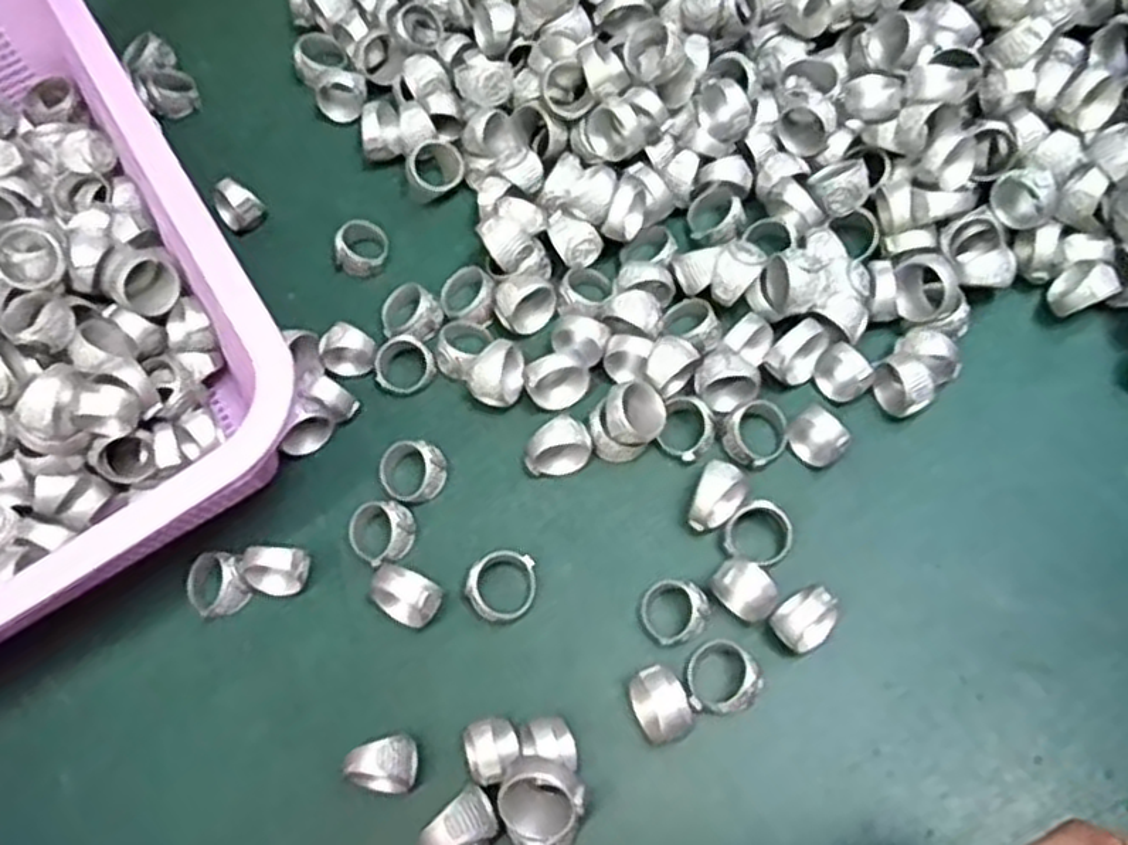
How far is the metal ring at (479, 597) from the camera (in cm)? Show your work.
Opposite edges: (500, 549), (500, 624)
True size ≈ 2.9 cm
Apparent size = 624 − 549 = 75 px
Focal length ≈ 940 px
Depth = focal length × true size / apparent size = 940 × 2.9 / 75 = 36.3 cm
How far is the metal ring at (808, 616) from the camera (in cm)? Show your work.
Opposite edges: (782, 643), (831, 594)
True size ≈ 2.6 cm
Apparent size = √((831 − 782)² + (643 − 594)²) = 69 px
Depth = focal length × true size / apparent size = 940 × 2.6 / 69 = 35.4 cm
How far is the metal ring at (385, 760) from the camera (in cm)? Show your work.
Opposite edges: (342, 764), (419, 764)
True size ≈ 2.7 cm
Apparent size = 419 − 342 = 77 px
Depth = focal length × true size / apparent size = 940 × 2.7 / 77 = 33.0 cm
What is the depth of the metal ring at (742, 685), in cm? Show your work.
Opposite edges: (684, 676), (761, 676)
True size ≈ 2.8 cm
Apparent size = 761 − 684 = 77 px
Depth = focal length × true size / apparent size = 940 × 2.8 / 77 = 34.2 cm
